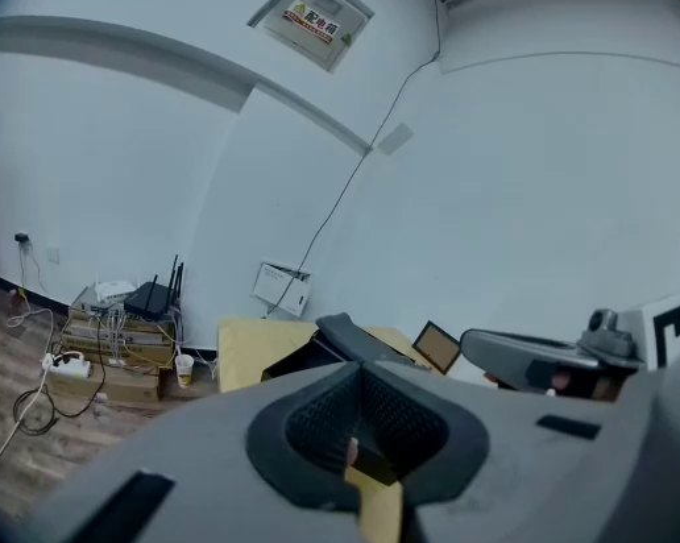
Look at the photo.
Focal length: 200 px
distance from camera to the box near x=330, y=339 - 0.369 metres
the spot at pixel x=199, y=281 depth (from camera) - 0.885 metres
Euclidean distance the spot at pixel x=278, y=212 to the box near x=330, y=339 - 0.761 metres
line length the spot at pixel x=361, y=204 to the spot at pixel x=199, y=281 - 0.934 metres
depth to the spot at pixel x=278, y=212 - 0.940 metres
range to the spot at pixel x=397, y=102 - 0.849 metres
